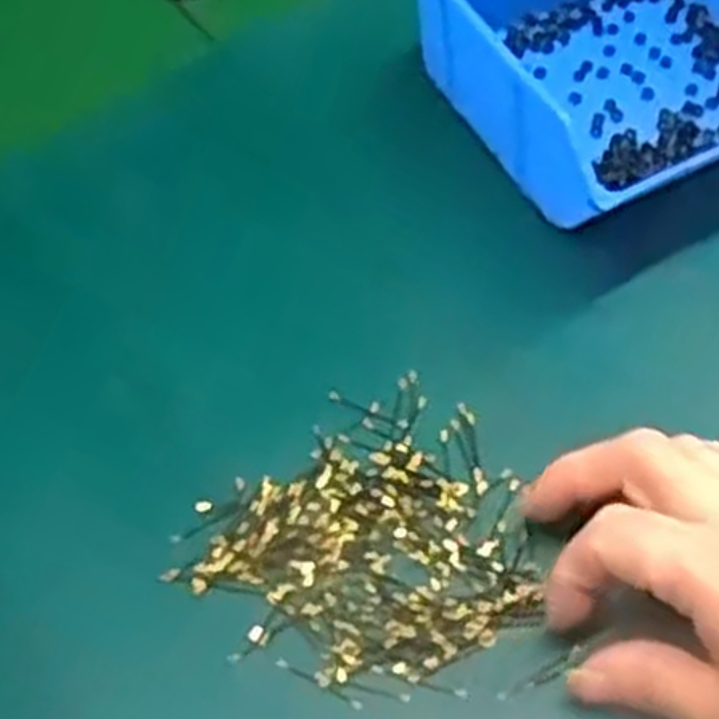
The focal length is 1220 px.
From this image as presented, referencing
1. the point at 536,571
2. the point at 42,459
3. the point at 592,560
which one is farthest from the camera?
the point at 42,459

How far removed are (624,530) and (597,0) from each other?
0.832 feet

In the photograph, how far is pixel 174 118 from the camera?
47.7 centimetres

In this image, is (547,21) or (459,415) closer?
(459,415)

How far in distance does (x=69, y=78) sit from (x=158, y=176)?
6.3cm

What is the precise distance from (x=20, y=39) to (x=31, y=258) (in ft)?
0.367

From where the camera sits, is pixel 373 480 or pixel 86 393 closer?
pixel 373 480

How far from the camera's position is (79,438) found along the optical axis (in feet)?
1.307

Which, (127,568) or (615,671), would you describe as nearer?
(615,671)

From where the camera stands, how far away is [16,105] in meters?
0.485

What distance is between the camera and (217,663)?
33.8 cm

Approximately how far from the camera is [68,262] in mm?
444

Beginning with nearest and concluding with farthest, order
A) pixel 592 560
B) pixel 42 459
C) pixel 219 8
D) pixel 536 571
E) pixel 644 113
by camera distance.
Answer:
pixel 592 560
pixel 536 571
pixel 42 459
pixel 644 113
pixel 219 8

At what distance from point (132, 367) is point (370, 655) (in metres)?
0.139

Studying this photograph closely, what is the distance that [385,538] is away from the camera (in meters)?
0.354

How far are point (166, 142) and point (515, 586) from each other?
8.87 inches

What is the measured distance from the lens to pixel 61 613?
354 mm

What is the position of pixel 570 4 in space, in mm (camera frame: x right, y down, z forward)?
(82, -138, 479)

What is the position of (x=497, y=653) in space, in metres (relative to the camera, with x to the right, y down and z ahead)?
(0.038, 0.081, 0.330)

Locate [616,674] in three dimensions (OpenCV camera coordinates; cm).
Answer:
(6.6, 8.1, 30.7)

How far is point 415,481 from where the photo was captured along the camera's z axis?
0.365 m

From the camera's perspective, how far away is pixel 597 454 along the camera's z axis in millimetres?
321

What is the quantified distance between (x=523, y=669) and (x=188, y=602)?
3.83 inches
